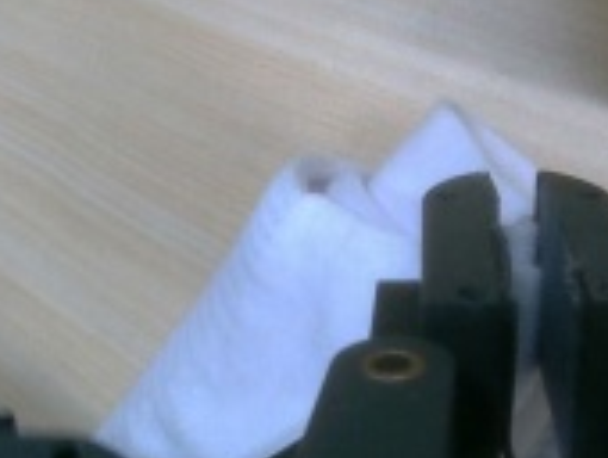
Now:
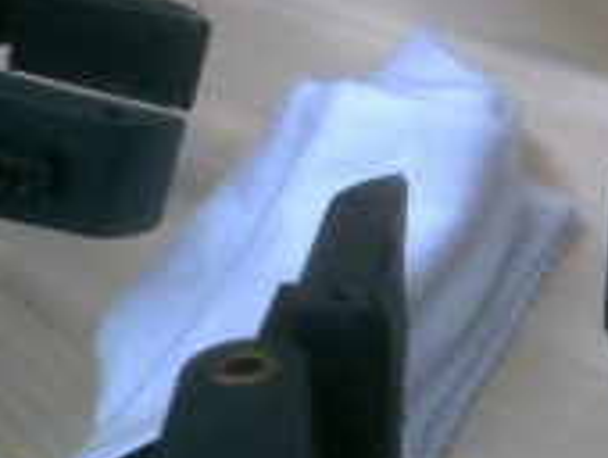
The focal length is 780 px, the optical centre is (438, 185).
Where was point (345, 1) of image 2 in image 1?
[329, 18]
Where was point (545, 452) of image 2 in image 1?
out of view
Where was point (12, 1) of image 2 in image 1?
moved
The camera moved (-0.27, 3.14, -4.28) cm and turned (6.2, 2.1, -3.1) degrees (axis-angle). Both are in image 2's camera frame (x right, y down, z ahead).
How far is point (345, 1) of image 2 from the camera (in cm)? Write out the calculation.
Match in image 1: (329, 18)
Lens distortion: small
With the camera's turn undone = (329, 18) rotated by (-6.2, -2.1, 3.1) degrees = (309, 98)
Parallax in y = 98 - 1 = 97 px
Pixels from centre = 98 - 185 = -87 px
Depth = (focal length * move down - pixels from centre * move ahead) / parallax = (780 * 3.14 - (-87) * (-4.28)) / 97 = (2449.2 - 372.36) / 97 = 2076.84 / 97 = 21.4 cm
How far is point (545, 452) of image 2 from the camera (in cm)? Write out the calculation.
Match in image 1: out of view, so can't triangulate
Depth ≈ 16.1 cm
